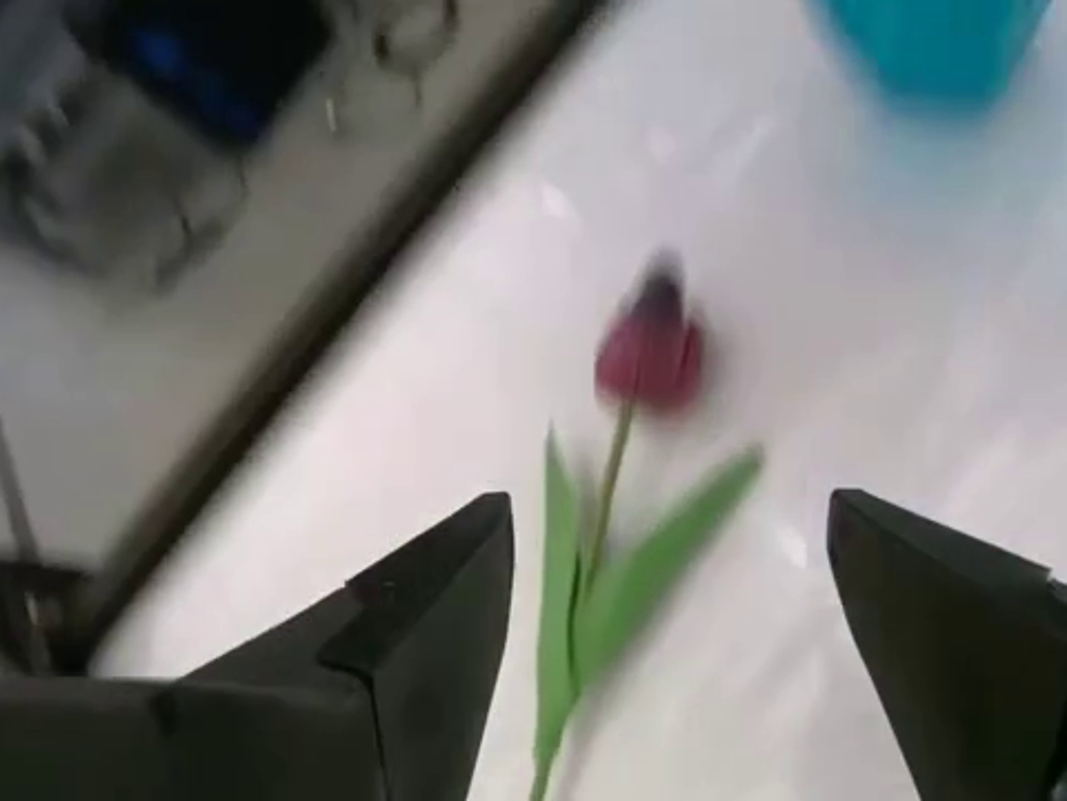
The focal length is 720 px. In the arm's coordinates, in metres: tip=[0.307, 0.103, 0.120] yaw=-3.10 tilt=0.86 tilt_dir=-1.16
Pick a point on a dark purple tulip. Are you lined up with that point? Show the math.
Dark purple tulip: pixel (650, 359)
Spot straight below the gripper: (804, 637)
Gap right in the image: about -0.036 m
Gap up in the image: about 0.090 m
Image right, in the arm's axes = (cos(yaw), sin(yaw)) = (cos(-3.10), sin(-3.10)) = (-0.999, -0.042)
Image up, in the arm's axes = (-sin(yaw), cos(yaw)) = (0.042, -0.999)
Move = gap right * image right + gap up * image up = -0.036 * (-0.999, -0.042) + 0.090 * (0.042, -0.999) = (0.040, -0.088) m
New position = tip + move = (0.307, 0.103) + (0.040, -0.088) = (0.347, 0.015) m
Length of the move = sqrt(0.040^2 + (-0.088)^2) = 0.097 m
Lined up (within 0.02 m)? 0.097 >= 0.02, so no
